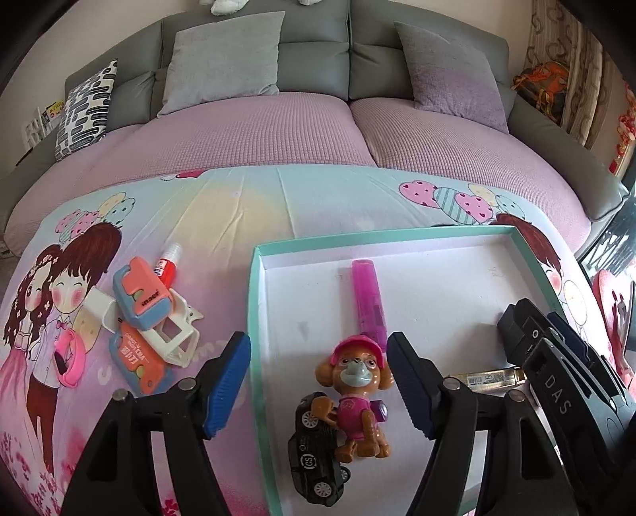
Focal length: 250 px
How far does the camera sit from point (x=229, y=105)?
The camera is 0.512 m from point (x=229, y=105).
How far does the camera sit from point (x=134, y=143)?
The camera is 0.439 m from point (x=134, y=143).
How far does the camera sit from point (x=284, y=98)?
The camera is 0.559 m from point (x=284, y=98).
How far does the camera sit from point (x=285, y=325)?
The camera is 0.181 m from point (x=285, y=325).
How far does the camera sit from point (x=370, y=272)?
The camera is 0.199 m from point (x=370, y=272).
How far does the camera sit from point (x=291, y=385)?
The camera is 0.156 m from point (x=291, y=385).
